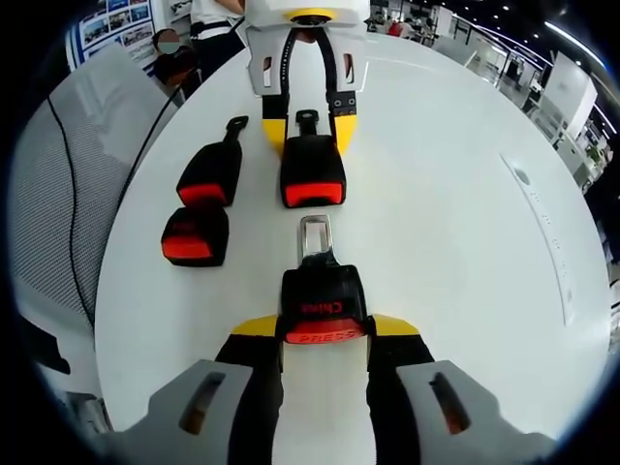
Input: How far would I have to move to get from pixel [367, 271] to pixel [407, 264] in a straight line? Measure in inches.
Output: 1.3 inches
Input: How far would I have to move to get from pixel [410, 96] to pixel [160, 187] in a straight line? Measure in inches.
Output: 16.6 inches
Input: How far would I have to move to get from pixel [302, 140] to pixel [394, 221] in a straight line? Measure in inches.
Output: 4.3 inches
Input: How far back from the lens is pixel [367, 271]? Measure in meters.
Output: 0.145 meters
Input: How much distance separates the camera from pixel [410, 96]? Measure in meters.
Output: 0.287 meters
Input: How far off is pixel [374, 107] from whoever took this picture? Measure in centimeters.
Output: 25.9 centimeters
